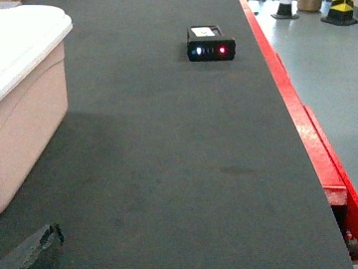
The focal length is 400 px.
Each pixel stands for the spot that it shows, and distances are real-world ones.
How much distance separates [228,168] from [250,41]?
541 millimetres

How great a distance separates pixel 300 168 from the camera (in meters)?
0.496

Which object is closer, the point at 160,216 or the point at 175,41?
the point at 160,216

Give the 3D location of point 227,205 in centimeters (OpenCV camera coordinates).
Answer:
(5.3, 7.9, 43.5)

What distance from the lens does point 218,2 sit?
4.389ft

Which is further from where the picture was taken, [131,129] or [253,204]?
[131,129]

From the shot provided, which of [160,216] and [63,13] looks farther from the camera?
[63,13]

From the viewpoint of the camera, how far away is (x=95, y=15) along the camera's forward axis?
1.181 meters

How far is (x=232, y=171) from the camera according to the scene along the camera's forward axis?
491 mm

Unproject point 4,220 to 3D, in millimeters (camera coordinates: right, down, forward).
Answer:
(-183, 91, 416)

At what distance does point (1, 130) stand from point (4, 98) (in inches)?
1.21

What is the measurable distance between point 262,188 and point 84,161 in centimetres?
22.5

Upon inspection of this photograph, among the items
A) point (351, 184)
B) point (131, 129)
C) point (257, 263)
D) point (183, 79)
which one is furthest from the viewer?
point (183, 79)

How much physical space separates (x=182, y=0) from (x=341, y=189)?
1050mm

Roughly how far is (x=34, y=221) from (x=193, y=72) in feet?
1.519

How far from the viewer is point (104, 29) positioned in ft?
3.451

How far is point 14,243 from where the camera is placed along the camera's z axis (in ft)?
1.274

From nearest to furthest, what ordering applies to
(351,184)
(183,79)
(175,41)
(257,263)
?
(257,263), (351,184), (183,79), (175,41)

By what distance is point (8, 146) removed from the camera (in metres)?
0.403

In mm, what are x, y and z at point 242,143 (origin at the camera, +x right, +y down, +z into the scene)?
(87, 14, 549)

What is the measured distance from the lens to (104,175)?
485mm

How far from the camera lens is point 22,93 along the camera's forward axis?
422 mm

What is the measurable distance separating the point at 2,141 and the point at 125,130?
0.219m
